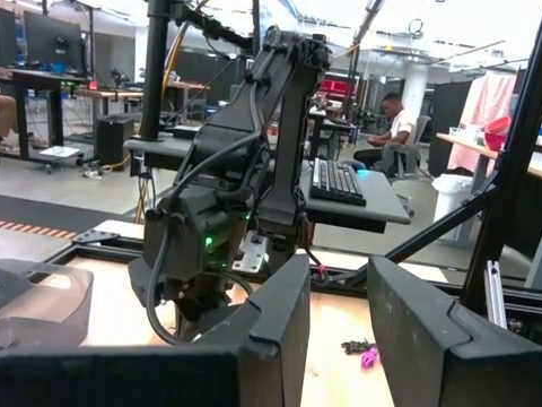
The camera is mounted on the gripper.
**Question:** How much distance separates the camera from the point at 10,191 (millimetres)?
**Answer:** About 3287 mm.

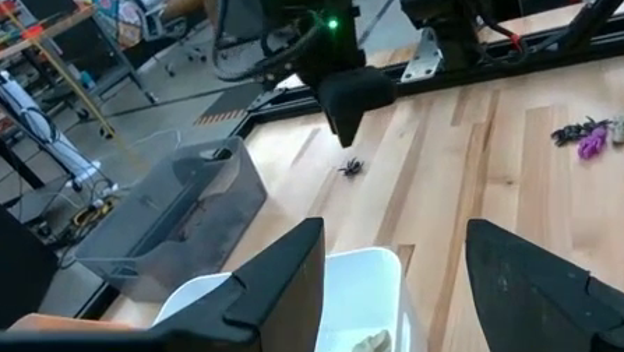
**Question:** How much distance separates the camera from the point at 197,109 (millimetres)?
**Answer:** About 3777 mm.

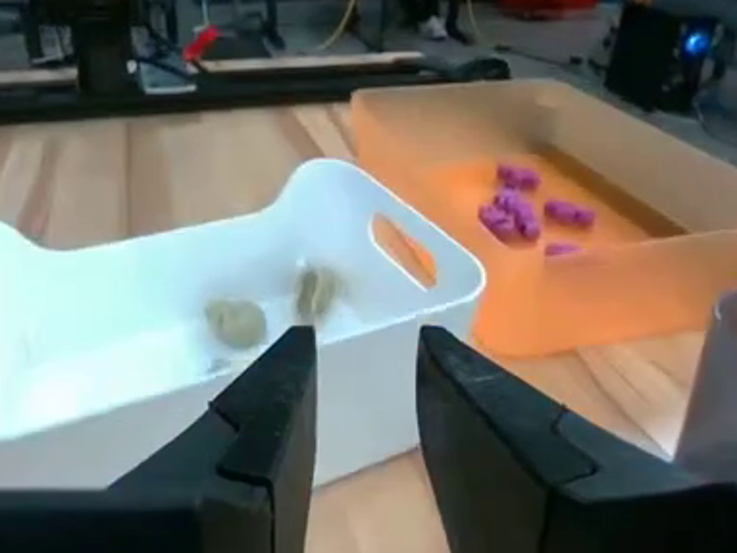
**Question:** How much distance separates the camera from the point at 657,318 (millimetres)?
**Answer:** About 344 mm.

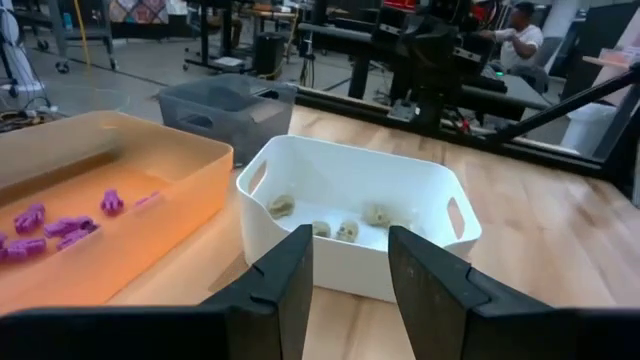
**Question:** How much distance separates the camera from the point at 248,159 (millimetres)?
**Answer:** About 459 mm.

